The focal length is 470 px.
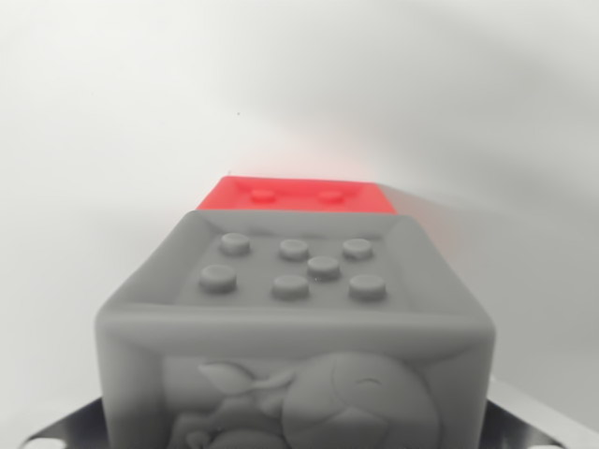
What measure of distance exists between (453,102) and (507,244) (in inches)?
2.13

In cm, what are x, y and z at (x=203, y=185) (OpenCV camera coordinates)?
(-3.5, -1.4, 16.2)

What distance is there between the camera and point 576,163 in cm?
16.0

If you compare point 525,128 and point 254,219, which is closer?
point 254,219

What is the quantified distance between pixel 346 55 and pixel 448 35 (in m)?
0.03

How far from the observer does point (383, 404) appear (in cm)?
7.4

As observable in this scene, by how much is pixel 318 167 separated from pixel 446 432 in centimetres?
9.9

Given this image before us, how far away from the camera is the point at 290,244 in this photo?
0.10m

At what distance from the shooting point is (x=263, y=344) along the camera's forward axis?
73 millimetres

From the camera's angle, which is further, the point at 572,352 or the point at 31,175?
the point at 572,352

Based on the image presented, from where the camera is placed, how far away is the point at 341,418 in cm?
7.5

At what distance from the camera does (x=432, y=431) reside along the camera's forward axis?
7.8 centimetres

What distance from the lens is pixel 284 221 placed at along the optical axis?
0.11m

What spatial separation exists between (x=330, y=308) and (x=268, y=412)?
0.02 m

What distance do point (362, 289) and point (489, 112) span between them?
4.02 inches

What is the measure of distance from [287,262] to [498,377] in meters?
0.13

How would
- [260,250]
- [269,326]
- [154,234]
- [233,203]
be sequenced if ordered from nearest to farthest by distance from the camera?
[269,326], [260,250], [233,203], [154,234]

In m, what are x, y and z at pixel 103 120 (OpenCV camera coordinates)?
(-0.066, -0.035, 0.156)

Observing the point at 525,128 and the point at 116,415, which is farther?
the point at 525,128

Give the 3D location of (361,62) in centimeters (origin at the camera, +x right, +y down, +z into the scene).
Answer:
(1.7, -5.2, 15.1)

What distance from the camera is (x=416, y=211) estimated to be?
0.541 ft

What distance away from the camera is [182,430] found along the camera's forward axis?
3.08 inches

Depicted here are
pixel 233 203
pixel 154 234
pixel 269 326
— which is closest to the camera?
pixel 269 326
